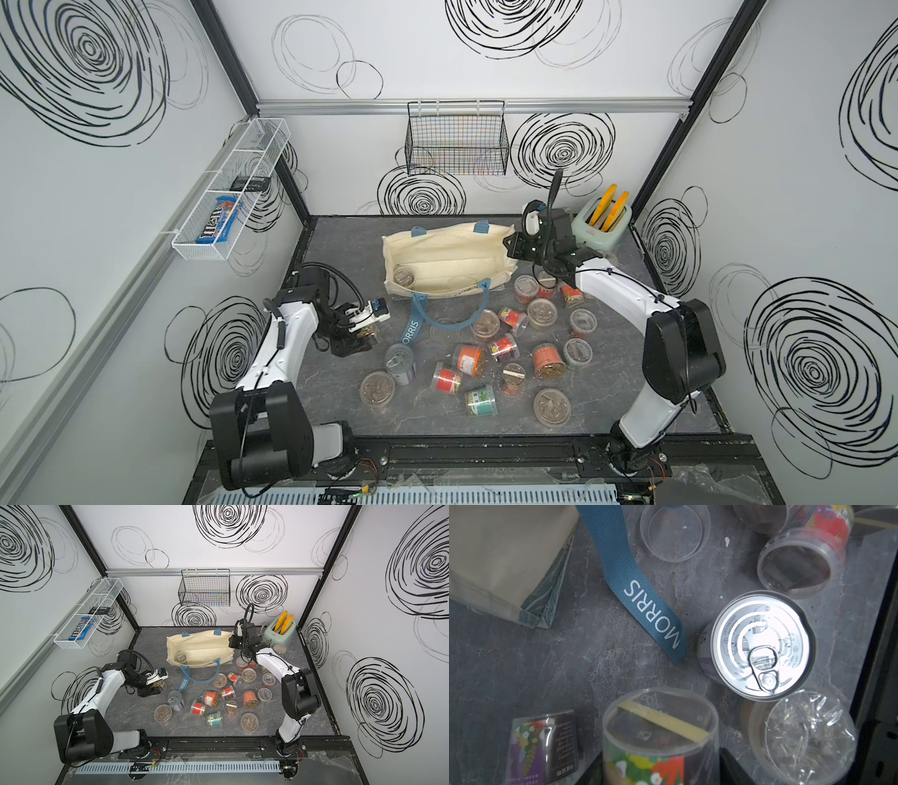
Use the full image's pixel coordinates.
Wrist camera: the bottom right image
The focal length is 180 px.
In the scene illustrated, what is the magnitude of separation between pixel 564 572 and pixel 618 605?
0.077m

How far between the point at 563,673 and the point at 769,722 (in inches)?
8.71

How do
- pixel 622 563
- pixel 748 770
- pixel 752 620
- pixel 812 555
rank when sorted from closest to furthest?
pixel 752 620, pixel 812 555, pixel 622 563, pixel 748 770

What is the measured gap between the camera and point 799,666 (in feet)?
0.454

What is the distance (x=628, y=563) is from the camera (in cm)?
19.8

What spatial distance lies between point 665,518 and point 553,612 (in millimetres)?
174

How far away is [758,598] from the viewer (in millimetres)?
138

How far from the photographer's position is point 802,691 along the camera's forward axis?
0.154 metres

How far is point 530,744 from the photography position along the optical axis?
15.7 cm

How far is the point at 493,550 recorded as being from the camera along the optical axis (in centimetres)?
10.2

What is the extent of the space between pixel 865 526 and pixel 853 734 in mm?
204

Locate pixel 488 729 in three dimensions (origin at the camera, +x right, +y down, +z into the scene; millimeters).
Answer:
(-229, 98, 210)

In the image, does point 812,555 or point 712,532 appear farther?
point 712,532

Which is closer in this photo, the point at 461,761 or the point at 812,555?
the point at 812,555

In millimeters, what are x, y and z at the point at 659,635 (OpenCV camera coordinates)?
(-18, -10, 215)

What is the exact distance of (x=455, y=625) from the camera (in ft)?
0.690

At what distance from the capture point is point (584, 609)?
21.4cm
